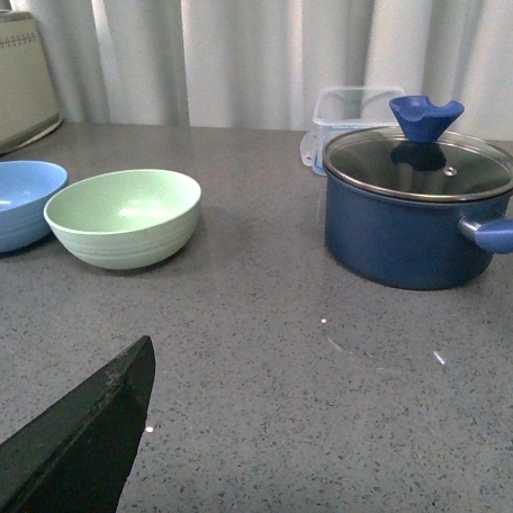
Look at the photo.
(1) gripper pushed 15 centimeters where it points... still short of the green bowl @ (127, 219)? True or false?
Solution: true
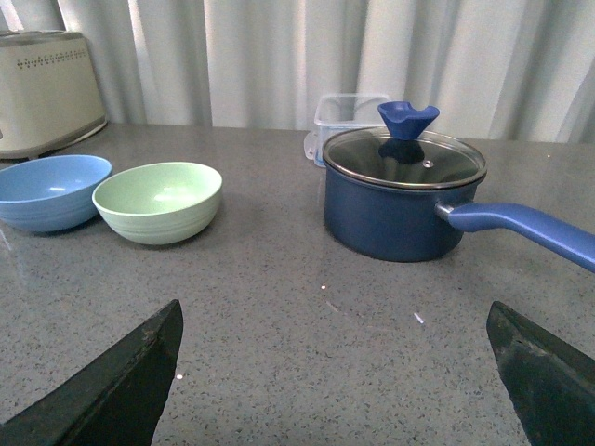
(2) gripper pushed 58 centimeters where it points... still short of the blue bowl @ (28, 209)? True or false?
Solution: false
